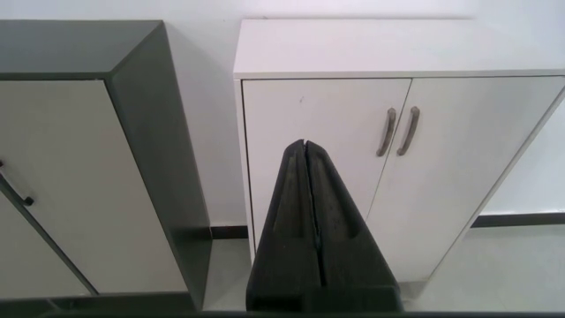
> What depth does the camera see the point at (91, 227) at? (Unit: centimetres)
52 cm
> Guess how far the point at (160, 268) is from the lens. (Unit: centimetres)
63 cm
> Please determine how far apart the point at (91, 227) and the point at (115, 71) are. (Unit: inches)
12 in
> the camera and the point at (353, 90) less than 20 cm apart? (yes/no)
no
